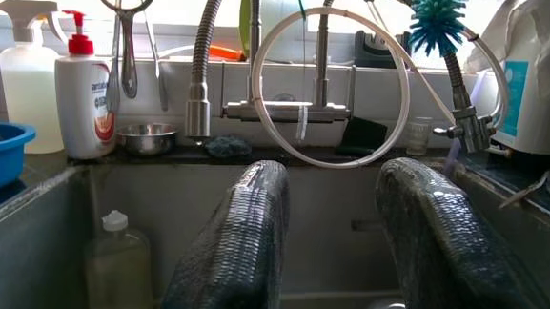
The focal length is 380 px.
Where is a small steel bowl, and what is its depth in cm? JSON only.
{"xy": [149, 139], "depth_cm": 52.4}
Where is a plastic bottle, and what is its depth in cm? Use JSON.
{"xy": [117, 257], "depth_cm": 48.7}
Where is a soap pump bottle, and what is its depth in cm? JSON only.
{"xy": [29, 62], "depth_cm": 50.0}
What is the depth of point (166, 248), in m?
0.558
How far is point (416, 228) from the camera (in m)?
0.075
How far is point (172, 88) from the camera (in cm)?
56.5
